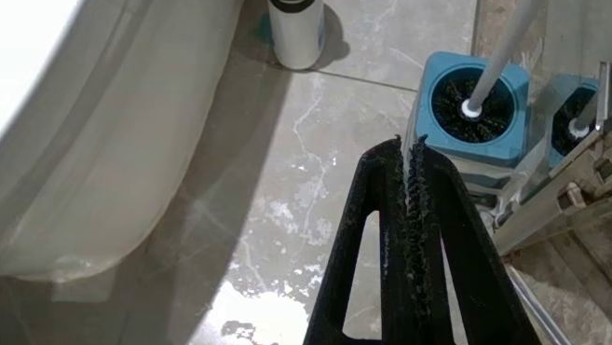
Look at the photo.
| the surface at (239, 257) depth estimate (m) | 0.69 |
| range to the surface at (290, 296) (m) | 0.67 |
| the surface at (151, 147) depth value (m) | 0.62 |
